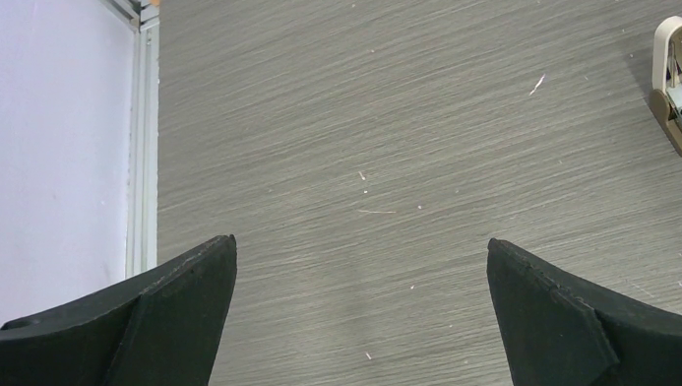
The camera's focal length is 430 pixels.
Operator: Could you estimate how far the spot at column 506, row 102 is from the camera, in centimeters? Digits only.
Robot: 38.9
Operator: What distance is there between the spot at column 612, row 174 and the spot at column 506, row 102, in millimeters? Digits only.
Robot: 112
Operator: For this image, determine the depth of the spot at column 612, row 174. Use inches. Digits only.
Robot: 13.3
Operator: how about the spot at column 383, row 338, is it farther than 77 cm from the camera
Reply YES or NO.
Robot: NO.
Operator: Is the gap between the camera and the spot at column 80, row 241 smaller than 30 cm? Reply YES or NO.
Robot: NO.
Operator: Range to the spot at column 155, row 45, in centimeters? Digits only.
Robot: 59.4
